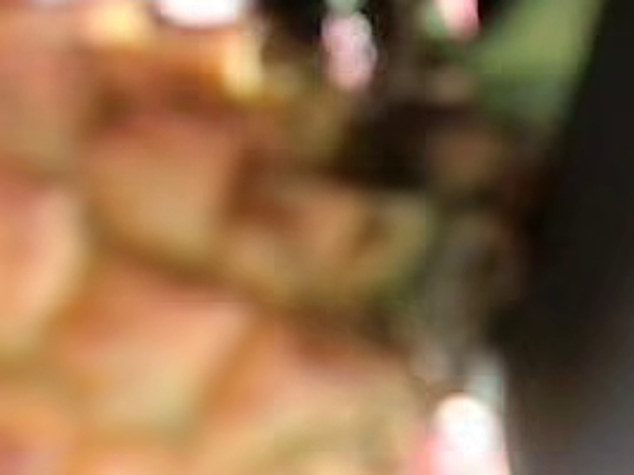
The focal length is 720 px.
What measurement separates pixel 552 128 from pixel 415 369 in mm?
31

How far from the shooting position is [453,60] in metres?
0.09

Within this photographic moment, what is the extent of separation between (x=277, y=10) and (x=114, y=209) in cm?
3.7

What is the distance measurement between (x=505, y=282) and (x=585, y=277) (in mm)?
12

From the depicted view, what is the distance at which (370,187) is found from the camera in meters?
0.08

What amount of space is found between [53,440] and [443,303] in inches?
1.55

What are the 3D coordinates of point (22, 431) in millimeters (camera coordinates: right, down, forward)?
(-26, 17, 75)

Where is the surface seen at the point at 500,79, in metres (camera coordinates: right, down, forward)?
(0.023, -0.020, 0.086)

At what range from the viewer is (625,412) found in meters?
0.07

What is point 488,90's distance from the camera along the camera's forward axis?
8.5 centimetres

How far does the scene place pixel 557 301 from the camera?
0.07m

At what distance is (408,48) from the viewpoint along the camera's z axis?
0.09 metres

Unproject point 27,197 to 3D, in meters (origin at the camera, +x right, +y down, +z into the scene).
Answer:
(-0.027, -0.004, 0.075)

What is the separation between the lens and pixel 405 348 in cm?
8.1

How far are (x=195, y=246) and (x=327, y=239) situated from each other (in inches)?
0.51

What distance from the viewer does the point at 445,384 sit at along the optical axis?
0.08 meters

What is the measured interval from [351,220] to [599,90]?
0.096 ft

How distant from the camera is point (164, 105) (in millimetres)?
79
